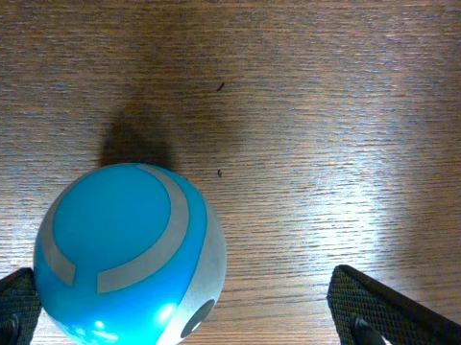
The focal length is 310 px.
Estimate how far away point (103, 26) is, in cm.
10.3
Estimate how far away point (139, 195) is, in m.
0.09
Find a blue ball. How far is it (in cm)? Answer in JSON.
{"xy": [130, 254], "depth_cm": 7.7}
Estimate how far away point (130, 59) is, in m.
0.11
